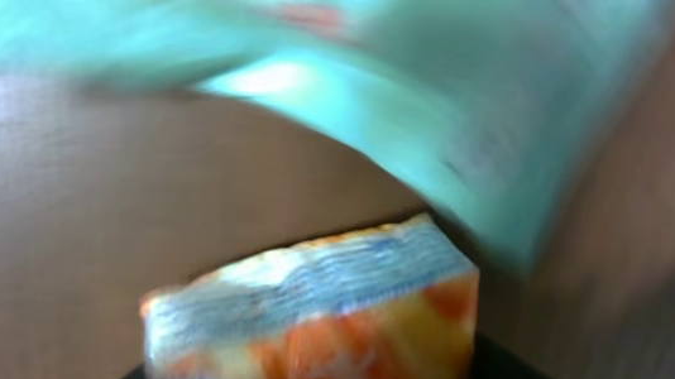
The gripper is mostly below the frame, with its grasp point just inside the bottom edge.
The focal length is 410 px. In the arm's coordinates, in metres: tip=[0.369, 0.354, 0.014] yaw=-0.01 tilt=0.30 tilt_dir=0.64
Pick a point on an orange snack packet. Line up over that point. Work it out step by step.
Orange snack packet: at (310, 345)
Going straight down, the gripper lands at: (312, 376)
Gap right in the picture ≈ -0.004 m
Gap up in the picture ≈ 0.016 m
Picture right, in the arm's axes = (cos(yaw), sin(yaw)) = (cos(-0.01), sin(-0.01)) = (1.000, -0.010)
Picture up, in the arm's axes = (-sin(yaw), cos(yaw)) = (0.010, 1.000)
Move = gap right * picture right + gap up * picture up = -0.004 * (1.000, -0.010) + 0.016 * (0.010, 1.000) = (-0.004, 0.016) m
Target = tip + move = (0.369, 0.354) + (-0.004, 0.016) = (0.365, 0.370) m
Length of the move = sqrt((-0.004)^2 + 0.016^2) = 0.016 m
Lined up before the move (within 0.02 m)? 0.016 < 0.02, so yes
